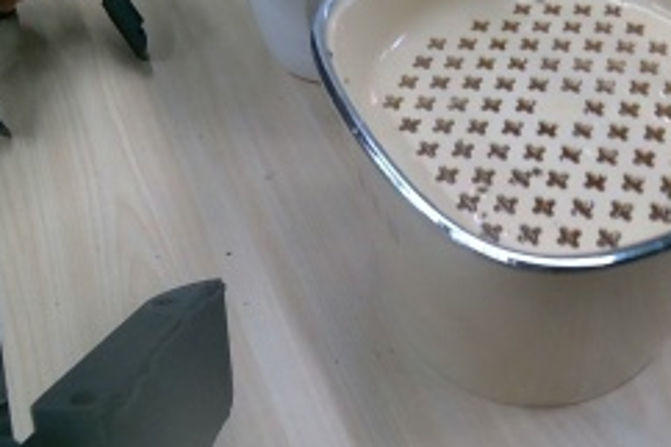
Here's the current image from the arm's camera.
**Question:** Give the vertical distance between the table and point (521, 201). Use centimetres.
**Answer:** 10.3 cm.

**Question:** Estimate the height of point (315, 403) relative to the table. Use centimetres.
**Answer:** 0.0 cm.

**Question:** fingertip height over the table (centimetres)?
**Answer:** 14.9 cm.

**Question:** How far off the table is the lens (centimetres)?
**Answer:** 24.8 cm.

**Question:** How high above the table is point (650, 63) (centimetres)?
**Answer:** 10.3 cm.

